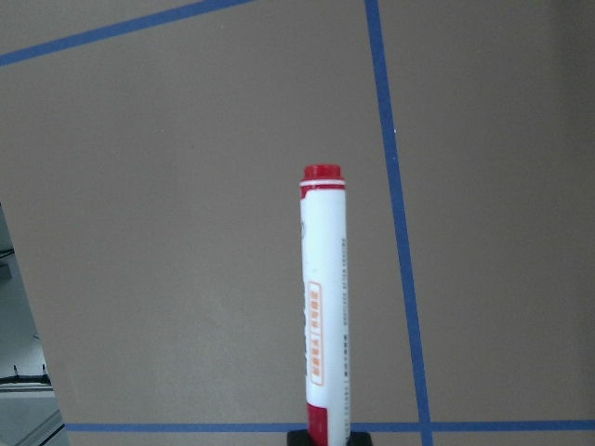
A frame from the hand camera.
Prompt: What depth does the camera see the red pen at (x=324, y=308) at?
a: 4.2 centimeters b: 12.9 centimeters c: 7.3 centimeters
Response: b

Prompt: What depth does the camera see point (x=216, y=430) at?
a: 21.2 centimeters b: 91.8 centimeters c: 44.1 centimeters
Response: c

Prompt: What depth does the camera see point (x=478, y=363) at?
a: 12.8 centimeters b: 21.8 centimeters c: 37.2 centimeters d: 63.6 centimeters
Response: c

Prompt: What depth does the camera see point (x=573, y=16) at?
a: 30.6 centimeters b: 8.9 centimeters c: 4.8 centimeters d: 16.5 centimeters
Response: a

